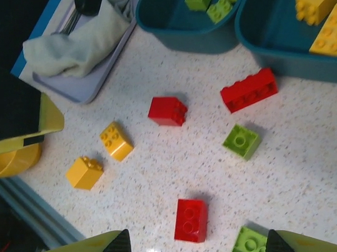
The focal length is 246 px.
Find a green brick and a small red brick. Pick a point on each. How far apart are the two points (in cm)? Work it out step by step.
Green brick: pixel (253, 246), depth: about 25.8 cm
Small red brick: pixel (191, 219), depth: about 28.3 cm
Gap across the image: about 7.0 cm
Depth gap = 28.3 - 25.8 = 2.5 cm
Distance = sqrt(gap across the image^2 + depth gap^2) = sqrt(7.0^2 + 2.5^2) = 7.4 cm
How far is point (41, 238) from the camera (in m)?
0.406
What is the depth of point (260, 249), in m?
0.254
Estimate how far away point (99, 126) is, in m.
0.417
